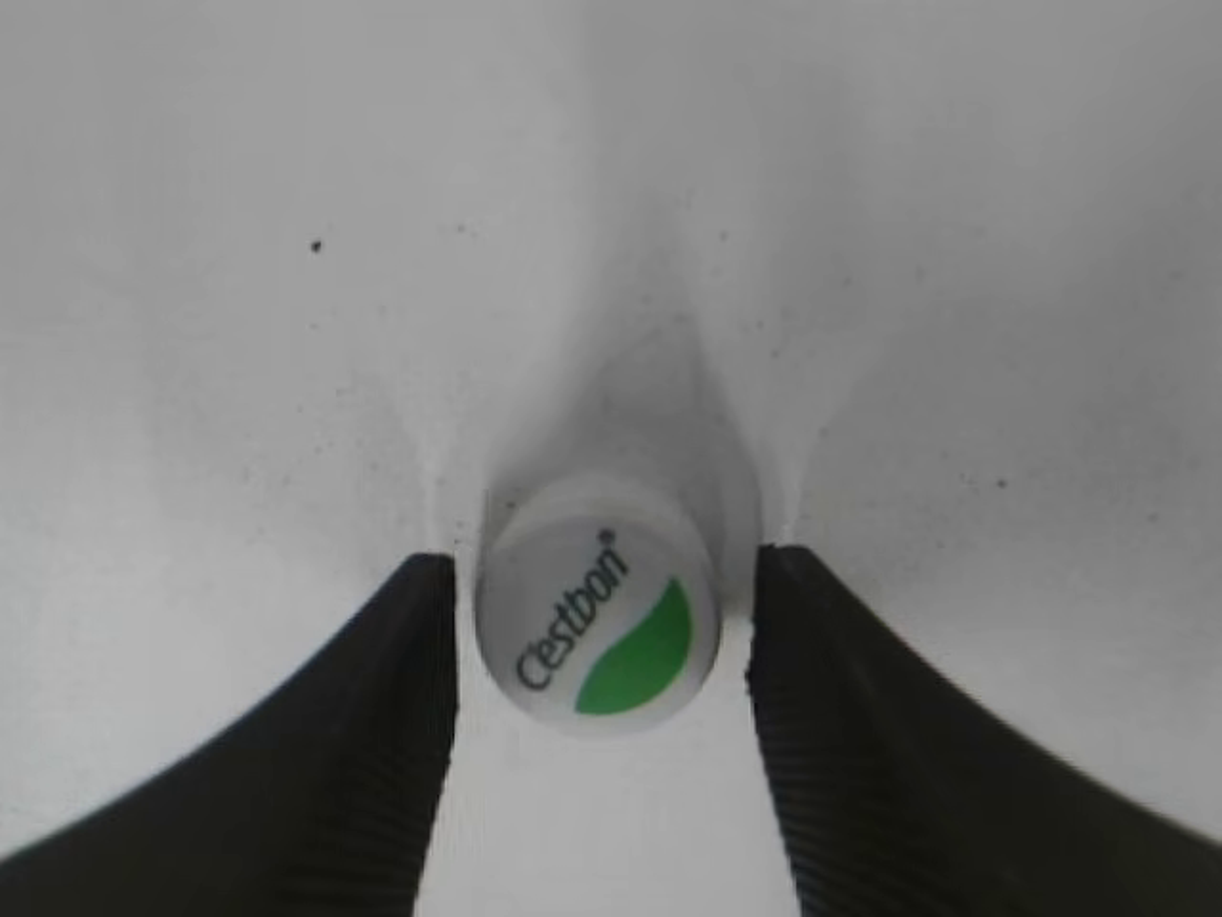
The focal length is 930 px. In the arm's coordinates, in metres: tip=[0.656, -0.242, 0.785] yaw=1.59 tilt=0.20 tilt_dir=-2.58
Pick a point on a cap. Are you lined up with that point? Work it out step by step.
Cap: at (598, 619)
Spot straight below the gripper: (606, 620)
Error right in the image ≈ 0.000 m
Error up in the image ≈ 0.005 m
Image right, in the arm's axes = (cos(yaw), sin(yaw)) = (cos(1.59), sin(1.59)) = (-0.019, 1.000)
Image up, in the arm's axes = (-sin(yaw), cos(yaw)) = (-1.000, -0.019)
Move = error right · image right + error up · image up = 0.000 · (-0.019, 1.000) + 0.005 · (-1.000, -0.019) = (-0.005, 0.000) m
New position = tip + move = (0.656, -0.242) + (-0.005, 0.000) = (0.651, -0.242) m
Length of the move = √((-0.005)² + 0.000²) = 0.005 m
Lined up (within 0.02 m)? 0.005 < 0.02, so yes
